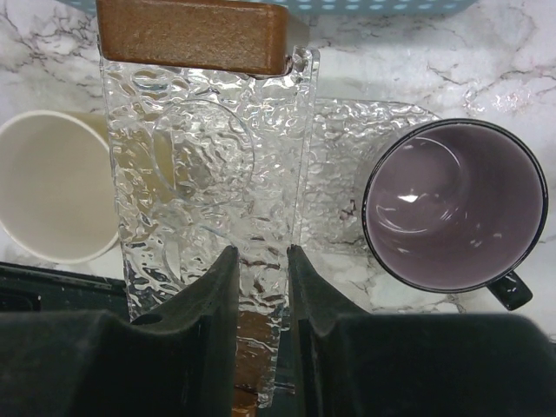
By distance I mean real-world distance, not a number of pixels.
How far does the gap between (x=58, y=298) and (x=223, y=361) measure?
0.963 ft

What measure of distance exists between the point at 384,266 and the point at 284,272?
6.3cm

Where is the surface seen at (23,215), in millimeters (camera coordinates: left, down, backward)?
(146, 2, -190)

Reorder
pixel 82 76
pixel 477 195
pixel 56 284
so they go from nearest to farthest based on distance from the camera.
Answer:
pixel 477 195, pixel 82 76, pixel 56 284

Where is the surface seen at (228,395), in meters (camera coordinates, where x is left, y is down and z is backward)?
(0.016, 0.057, -0.105)

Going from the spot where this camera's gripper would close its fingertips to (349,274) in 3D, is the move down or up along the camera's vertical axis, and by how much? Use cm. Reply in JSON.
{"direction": "down", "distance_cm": 3.3}

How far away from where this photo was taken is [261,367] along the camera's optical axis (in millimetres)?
162

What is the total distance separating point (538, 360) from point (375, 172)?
0.144 m

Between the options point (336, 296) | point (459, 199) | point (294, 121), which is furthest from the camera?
point (459, 199)

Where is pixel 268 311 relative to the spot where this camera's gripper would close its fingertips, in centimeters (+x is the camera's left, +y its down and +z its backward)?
(0.0, 2.5, -0.3)

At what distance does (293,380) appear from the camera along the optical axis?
304mm

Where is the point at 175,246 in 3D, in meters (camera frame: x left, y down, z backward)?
(0.045, 0.015, -0.144)

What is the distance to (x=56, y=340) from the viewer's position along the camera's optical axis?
33mm

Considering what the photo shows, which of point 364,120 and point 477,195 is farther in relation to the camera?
point 364,120

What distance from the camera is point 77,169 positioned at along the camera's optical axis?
23.4cm

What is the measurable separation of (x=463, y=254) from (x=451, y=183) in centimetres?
6.4

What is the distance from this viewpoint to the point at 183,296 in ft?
0.296

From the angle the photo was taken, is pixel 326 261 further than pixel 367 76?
Yes

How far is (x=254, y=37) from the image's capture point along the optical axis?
105mm

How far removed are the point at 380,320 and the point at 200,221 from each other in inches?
4.57

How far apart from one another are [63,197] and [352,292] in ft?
0.730

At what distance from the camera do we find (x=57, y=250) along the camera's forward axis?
188 mm

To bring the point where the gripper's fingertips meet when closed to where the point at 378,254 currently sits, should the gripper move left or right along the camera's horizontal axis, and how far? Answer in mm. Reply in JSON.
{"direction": "right", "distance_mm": 57}

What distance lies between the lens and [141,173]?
0.443 feet

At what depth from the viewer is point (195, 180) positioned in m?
0.135

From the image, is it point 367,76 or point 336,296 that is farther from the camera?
point 367,76

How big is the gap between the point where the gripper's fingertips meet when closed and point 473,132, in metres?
0.118
